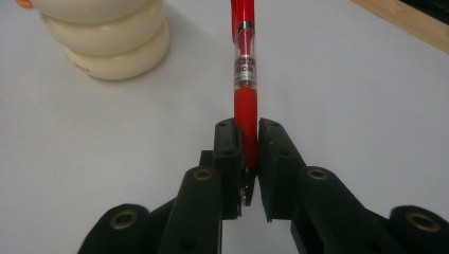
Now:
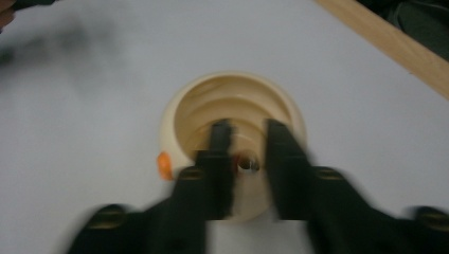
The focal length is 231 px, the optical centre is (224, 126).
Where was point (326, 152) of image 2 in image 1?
[216, 25]
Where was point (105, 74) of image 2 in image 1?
out of view
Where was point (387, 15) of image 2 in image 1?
out of view
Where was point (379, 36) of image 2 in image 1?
out of view
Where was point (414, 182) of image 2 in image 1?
[289, 36]
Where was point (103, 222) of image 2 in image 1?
on the gripper
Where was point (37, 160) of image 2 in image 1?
out of view
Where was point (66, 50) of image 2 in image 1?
out of view
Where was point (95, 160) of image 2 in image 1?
out of view
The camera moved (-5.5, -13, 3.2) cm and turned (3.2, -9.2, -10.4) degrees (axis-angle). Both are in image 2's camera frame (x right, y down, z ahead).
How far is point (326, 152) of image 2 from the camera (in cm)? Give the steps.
Same point in image 1: (216, 25)
Lens distortion: small
With the camera's turn undone = (216, 25) rotated by (-3.2, 9.2, 10.4) degrees = (270, 42)
Disparity in y = 42 − 152 = -110 px
Pixels from centre = 42 − 126 = -84 px
Depth = (focal length × move down − pixels from centre × move ahead) ÷ disparity = (231 × (-13) − (-84) × 3.2) ÷ (-110) = (-3003 − (-268.8)) ÷ (-110) = -2734.2 ÷ (-110) = 24.9 cm
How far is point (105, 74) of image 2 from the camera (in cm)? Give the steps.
Same point in image 1: out of view, so can't triangulate
Depth ≈ 30.1 cm
